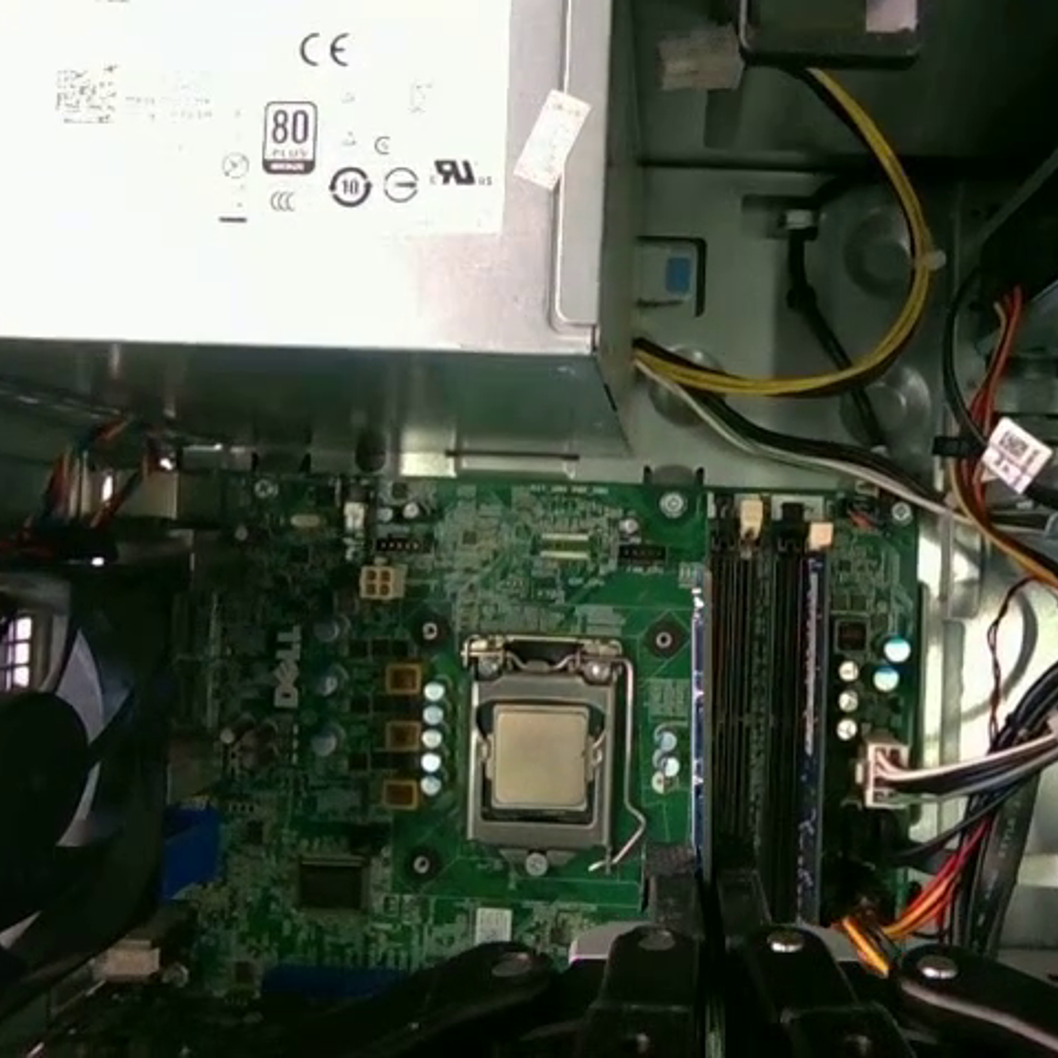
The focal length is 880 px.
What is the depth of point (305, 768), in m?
0.279
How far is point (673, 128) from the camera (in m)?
0.260
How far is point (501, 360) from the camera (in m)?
0.145
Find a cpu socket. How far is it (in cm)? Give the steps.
Pixel: (545, 693)
Edges: (547, 640), (547, 856)
Apparent span = 856 - 640 = 216 px
Real span ≈ 6.7 cm
Distance = focal length * real span / apparent span = 880 * 6.7 / 216 = 27.3 cm
